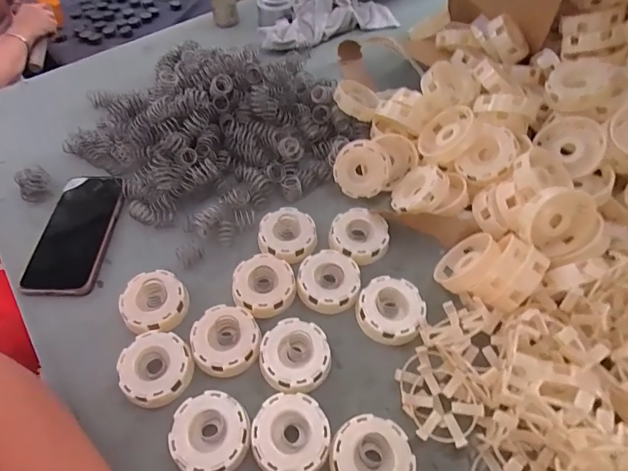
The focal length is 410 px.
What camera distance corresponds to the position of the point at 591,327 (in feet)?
1.19

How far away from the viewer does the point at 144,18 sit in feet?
3.69

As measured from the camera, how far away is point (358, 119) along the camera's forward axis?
1.770ft

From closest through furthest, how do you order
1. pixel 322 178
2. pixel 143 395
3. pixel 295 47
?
1. pixel 143 395
2. pixel 322 178
3. pixel 295 47

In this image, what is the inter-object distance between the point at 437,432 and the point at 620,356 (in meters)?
0.16

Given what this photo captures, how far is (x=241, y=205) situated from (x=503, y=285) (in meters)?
0.29

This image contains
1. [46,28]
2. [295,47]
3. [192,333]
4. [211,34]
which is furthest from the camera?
[46,28]

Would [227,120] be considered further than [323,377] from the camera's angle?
Yes

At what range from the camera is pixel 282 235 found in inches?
17.89

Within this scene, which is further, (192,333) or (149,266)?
(149,266)

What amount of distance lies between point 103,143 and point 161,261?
216 millimetres

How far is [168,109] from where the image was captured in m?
0.51

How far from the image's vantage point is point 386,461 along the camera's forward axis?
0.33 meters

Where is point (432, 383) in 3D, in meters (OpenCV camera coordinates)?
(0.105, 0.132, 0.371)

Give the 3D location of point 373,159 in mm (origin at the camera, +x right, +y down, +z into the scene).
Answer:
(68, -88, 477)

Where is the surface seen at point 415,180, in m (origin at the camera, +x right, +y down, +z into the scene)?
(0.117, -0.064, 0.481)

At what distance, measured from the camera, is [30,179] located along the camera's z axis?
1.598 feet

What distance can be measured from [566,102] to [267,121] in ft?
1.13

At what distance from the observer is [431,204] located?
1.484 feet

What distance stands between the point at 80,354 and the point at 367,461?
0.30m

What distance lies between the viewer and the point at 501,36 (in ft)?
1.81

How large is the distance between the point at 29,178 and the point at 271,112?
316 mm

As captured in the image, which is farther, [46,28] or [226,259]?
[46,28]
